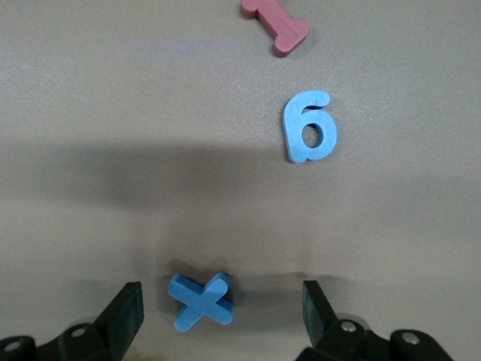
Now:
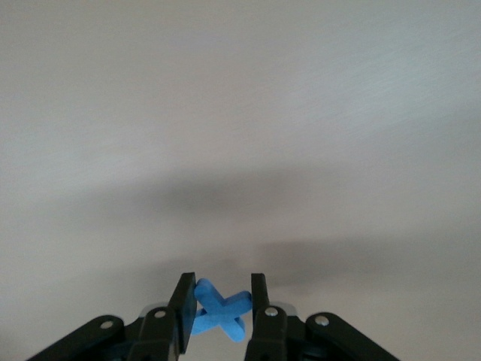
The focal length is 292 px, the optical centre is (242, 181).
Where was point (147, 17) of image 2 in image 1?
out of view
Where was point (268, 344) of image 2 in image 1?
on the gripper
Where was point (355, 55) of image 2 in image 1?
out of view
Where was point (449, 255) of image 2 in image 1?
[3, 231]
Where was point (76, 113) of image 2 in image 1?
out of view
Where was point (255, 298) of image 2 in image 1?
on the gripper
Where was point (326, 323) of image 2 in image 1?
on the gripper
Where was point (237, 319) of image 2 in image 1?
moved
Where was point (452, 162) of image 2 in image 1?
[20, 123]
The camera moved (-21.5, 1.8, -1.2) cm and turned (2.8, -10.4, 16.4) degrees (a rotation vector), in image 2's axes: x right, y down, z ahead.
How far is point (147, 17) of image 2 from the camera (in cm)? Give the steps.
In image 1: out of view, so can't triangulate
Depth by eye ≈ 19.6 cm
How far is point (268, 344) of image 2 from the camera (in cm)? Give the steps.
In image 1: it moves with the camera, so can't triangulate
Depth by eye ≈ 8.9 cm
